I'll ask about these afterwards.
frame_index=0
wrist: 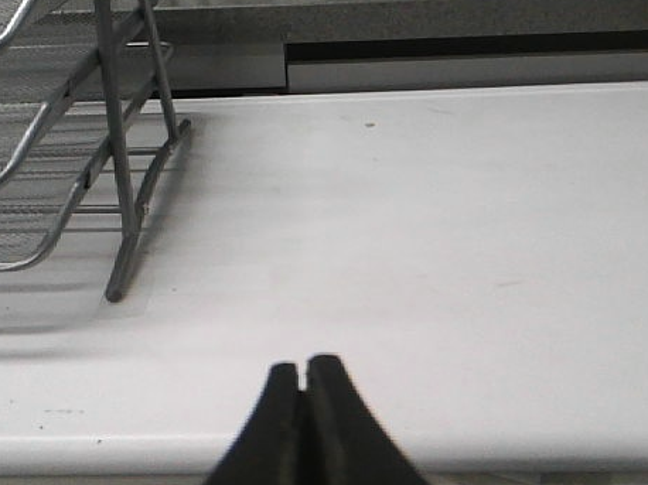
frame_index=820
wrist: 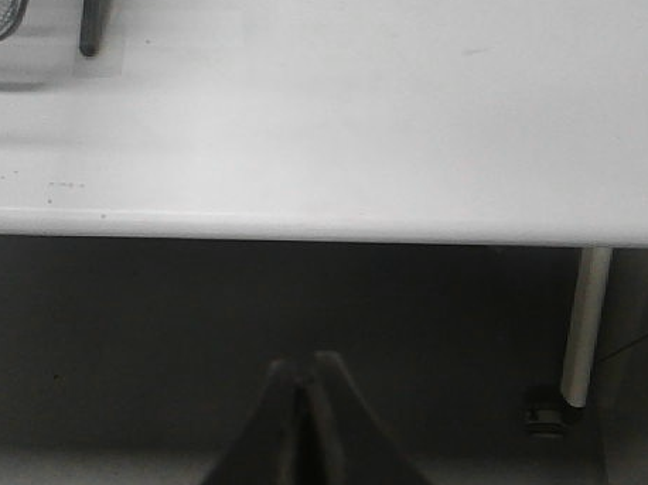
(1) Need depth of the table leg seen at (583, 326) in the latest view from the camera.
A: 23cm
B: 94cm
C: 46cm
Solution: B: 94cm
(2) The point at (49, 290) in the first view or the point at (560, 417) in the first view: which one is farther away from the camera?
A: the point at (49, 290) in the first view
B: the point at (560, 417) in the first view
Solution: A: the point at (49, 290) in the first view
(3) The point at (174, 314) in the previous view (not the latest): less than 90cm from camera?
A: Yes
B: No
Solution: A: Yes
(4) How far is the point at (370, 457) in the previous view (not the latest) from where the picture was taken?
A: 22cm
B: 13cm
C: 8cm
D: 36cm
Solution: C: 8cm
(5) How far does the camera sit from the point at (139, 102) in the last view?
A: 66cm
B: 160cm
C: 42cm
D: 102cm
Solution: C: 42cm
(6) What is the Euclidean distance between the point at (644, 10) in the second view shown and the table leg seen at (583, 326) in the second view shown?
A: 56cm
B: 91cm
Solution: A: 56cm
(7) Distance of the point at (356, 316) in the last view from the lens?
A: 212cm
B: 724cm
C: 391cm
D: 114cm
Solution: D: 114cm
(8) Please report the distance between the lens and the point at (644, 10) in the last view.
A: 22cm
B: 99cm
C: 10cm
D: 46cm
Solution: D: 46cm
